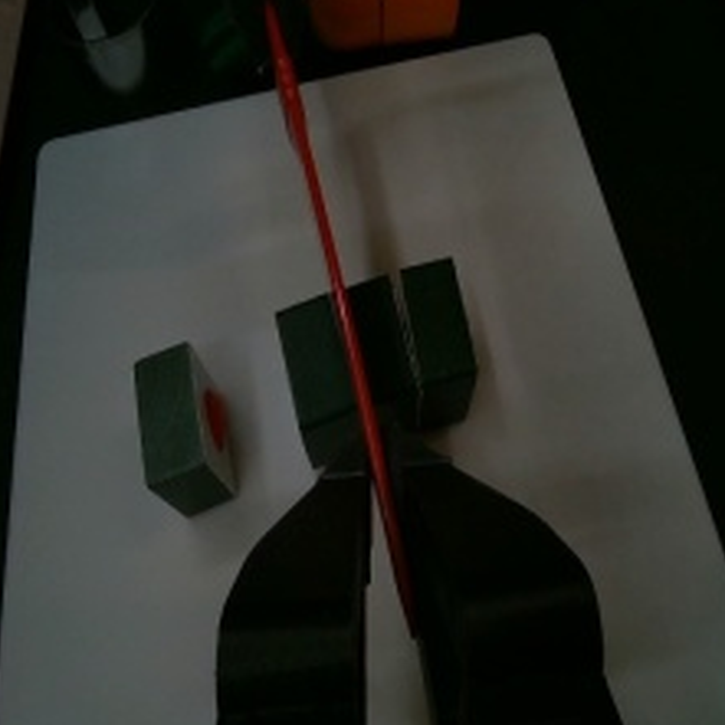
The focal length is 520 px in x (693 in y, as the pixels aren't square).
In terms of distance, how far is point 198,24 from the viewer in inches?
11.23

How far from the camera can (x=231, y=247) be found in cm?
24.5

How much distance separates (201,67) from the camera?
0.910 feet

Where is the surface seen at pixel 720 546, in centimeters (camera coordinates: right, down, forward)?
(14.3, 5.5, 20.0)

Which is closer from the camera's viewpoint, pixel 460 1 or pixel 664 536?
pixel 664 536

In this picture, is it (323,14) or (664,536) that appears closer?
(664,536)

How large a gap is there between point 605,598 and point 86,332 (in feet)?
0.776

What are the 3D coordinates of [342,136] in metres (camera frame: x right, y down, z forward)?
(-0.010, -0.086, 0.261)

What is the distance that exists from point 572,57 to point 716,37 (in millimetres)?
80

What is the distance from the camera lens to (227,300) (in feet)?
0.778

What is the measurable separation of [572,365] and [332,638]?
184 mm

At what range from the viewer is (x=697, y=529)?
202 millimetres

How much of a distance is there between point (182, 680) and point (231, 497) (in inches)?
2.12

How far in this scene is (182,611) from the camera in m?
0.198

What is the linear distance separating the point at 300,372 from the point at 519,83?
0.177 metres

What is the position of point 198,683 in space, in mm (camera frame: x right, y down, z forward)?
(-62, 91, 191)

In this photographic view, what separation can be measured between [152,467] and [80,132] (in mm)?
163

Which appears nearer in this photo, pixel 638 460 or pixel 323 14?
pixel 638 460

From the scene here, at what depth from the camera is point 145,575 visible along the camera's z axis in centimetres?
20.3

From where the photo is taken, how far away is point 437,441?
0.215 metres

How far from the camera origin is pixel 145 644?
0.195m
